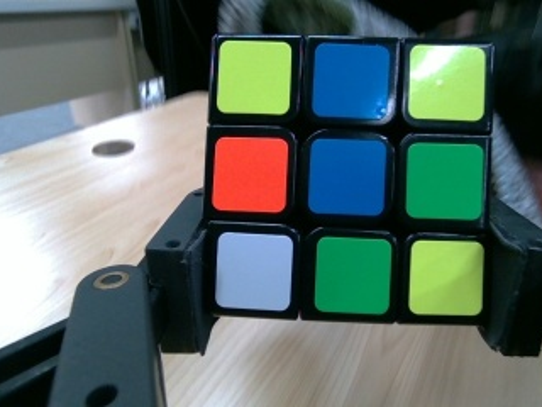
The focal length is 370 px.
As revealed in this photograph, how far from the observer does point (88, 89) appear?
1.726 metres

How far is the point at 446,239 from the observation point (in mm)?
77

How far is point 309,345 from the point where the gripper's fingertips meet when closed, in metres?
0.146

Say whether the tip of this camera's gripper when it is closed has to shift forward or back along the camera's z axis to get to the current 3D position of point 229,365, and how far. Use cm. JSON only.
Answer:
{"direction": "forward", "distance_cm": 10.8}

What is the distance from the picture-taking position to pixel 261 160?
0.267ft

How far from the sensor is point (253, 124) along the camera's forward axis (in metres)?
0.082

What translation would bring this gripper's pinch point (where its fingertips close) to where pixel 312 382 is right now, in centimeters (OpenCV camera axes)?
(0.6, 9.6, 9.8)

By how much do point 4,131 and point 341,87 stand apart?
188.2 cm

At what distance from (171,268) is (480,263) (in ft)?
0.212

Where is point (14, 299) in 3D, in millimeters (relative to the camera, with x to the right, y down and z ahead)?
(-174, 65, 262)

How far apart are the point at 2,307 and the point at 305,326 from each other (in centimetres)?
20.2

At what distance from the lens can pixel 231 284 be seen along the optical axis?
0.083 m

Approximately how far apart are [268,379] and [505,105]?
184mm

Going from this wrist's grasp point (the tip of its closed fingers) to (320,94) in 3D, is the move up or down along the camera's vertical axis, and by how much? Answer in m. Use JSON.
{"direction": "up", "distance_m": 0.031}

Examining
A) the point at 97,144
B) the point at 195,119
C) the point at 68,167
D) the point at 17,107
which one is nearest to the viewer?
the point at 68,167

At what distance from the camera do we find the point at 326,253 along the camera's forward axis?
3.14 inches

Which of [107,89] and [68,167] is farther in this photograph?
[107,89]

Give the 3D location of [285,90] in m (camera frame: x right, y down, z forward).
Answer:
(0.003, -0.025, 0.080)

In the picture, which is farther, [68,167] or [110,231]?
[68,167]

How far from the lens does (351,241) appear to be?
0.079 m

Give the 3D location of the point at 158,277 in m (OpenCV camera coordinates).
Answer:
(-0.023, 0.015, 0.076)

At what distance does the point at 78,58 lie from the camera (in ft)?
5.375

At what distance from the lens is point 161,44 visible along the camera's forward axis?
144.8cm

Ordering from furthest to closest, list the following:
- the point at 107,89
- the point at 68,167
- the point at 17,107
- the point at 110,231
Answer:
the point at 107,89
the point at 17,107
the point at 68,167
the point at 110,231

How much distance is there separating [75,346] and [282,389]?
17.6cm

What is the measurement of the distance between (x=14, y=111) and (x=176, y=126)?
1.325 meters

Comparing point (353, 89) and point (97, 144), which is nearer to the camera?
point (353, 89)
